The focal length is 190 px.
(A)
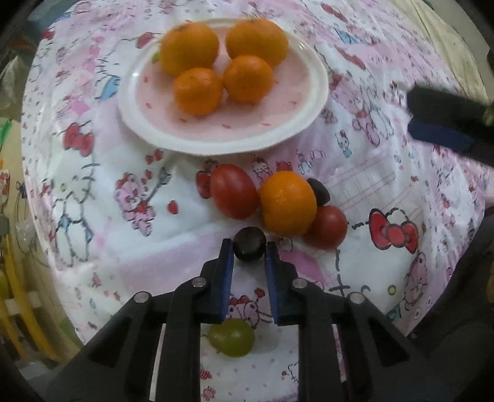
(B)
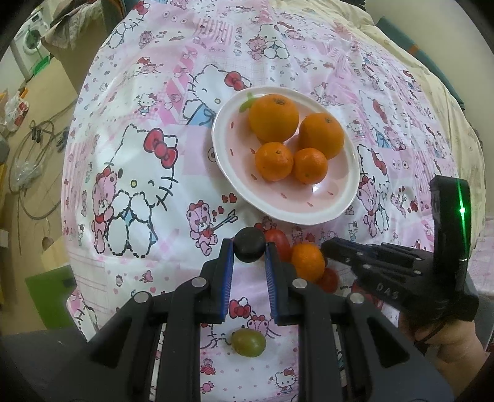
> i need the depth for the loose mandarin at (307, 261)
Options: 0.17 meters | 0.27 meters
0.17 meters
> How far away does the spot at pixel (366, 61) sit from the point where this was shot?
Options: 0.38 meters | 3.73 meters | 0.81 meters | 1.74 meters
0.38 meters
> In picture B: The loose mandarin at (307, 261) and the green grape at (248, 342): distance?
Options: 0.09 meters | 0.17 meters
0.09 meters
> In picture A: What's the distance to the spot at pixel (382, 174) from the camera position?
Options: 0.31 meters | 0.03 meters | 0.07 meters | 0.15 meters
0.15 meters
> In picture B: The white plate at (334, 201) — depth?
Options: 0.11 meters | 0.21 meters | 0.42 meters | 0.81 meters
0.21 meters
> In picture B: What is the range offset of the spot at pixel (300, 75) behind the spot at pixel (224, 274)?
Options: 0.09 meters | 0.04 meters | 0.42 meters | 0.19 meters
0.19 meters
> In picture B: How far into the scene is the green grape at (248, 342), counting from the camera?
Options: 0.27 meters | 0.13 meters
0.13 meters
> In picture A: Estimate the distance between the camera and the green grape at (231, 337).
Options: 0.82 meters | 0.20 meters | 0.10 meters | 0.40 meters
0.10 meters
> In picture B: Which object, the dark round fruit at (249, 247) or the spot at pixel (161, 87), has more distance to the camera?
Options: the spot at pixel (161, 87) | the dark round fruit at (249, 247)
the spot at pixel (161, 87)
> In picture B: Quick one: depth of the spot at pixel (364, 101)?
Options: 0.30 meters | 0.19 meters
0.30 meters
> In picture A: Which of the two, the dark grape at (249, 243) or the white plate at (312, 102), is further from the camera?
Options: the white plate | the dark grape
the white plate
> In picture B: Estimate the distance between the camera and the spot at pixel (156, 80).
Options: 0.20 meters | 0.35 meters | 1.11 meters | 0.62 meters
0.20 meters
